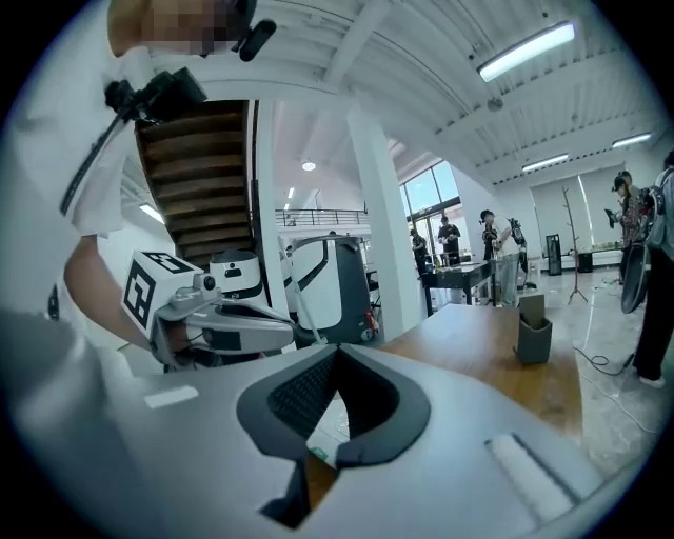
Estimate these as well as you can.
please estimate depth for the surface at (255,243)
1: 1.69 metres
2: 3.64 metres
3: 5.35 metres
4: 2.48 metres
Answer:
4
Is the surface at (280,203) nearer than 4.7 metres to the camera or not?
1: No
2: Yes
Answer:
1
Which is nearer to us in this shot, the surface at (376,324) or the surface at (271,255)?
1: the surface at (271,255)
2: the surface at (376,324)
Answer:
1
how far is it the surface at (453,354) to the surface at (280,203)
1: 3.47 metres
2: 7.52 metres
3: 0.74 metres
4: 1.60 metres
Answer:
2
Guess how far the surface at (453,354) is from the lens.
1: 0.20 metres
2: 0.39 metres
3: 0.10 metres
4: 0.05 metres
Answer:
2
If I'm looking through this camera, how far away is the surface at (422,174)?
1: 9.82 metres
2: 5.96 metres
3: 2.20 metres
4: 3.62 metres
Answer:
2
